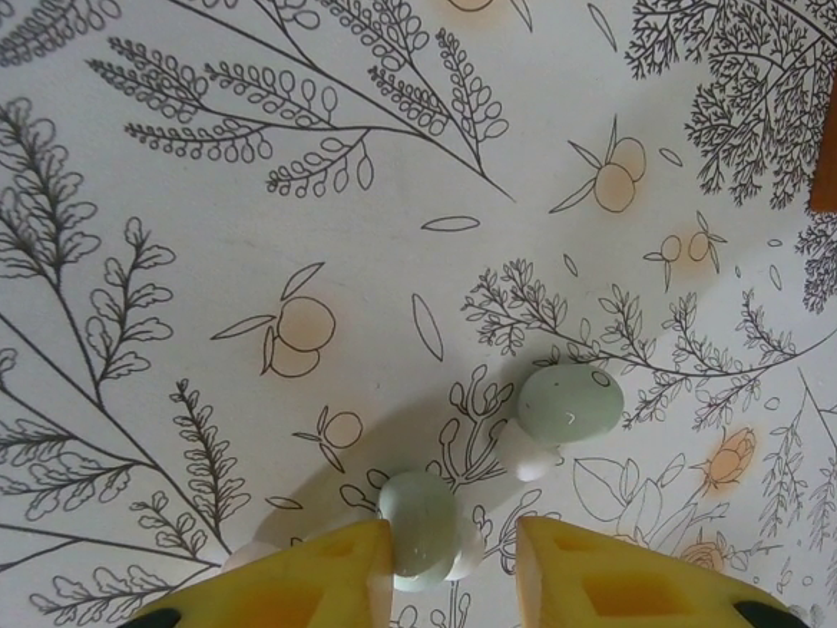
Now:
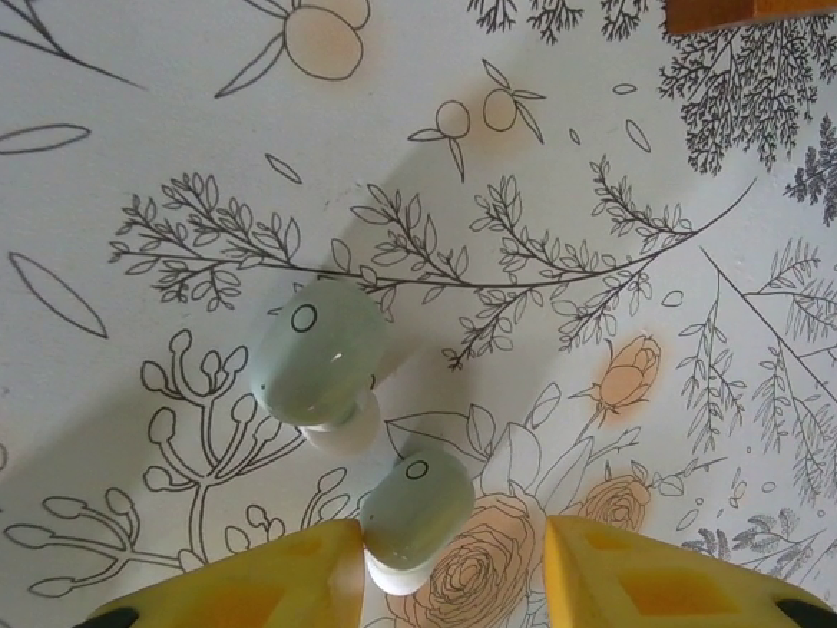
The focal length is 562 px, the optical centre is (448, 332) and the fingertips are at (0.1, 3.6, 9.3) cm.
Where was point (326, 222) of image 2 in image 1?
[582, 306]
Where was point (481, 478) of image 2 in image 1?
[619, 520]
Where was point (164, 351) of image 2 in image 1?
[468, 378]
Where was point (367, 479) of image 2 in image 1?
[551, 502]
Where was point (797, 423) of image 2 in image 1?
out of view
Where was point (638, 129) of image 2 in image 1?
[777, 273]
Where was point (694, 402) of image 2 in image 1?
[769, 491]
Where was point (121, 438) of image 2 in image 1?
[423, 433]
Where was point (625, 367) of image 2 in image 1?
[730, 451]
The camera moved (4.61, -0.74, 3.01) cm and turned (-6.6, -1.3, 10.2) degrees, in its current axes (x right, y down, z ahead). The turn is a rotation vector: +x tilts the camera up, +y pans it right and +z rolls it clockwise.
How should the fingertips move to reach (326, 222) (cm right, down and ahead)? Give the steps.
Match in image 1: (582, 306)
Lens distortion: small
Without the rotation = (582, 306) rotated by (6.6, 1.3, -10.2) degrees = (585, 215)
Shift in x = 585 − 326 = 259 px
Pixels from centre = 585 − 448 = 137 px
Depth = (focal length × move right − pixels from centre × move ahead) / shift = (562 × 4.61 − 137 × 3.01) / 259 = (2590.82 − 412.37) / 259 = 2178.45 / 259 = 8.4 cm
Right of the camera = (x − centre x) × depth / focal length = (326 − 448) × 8.4 / 562 = -1.8 cm
Down from the camera = (y − centre y) × depth / focal length = (222 − 332) × 8.4 / 562 = -1.6 cm
From the fingertips = (right, down, depth) − fingertips = (-1.8, -1.6, 8.4) − (0.1, 3.6, 9.3) = (-1.9, -5.2, -0.9) cm
Between the fingers? no
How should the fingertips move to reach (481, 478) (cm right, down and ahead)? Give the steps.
Match in image 1: (619, 520)
Lens distortion: small
Without the rotation = (619, 520) rotated by (6.6, 1.3, -10.2) degrees = (652, 419)
Shift in x = 652 − 481 = 171 px
Pixels from centre = 652 − 448 = 204 px
Depth = (focal length × move right − pixels from centre × move ahead) / shift = (562 × 4.61 − 204 × 3.01) / 171 = (2590.82 − 614.04) / 171 = 1976.78 / 171 = 11.6 cm
Right of the camera = (x − centre x) × depth / focal length = (481 − 448) × 11.6 / 562 = 0.7 cm
Down from the camera = (y − centre y) × depth / focal length = (478 − 332) × 11.6 / 562 = 3.0 cm
From the fingertips = (right, down, depth) − fingertips = (0.7, 3.0, 11.6) − (0.1, 3.6, 9.3) = (0.6, -0.6, 2.3) cm
Between the fingers? no
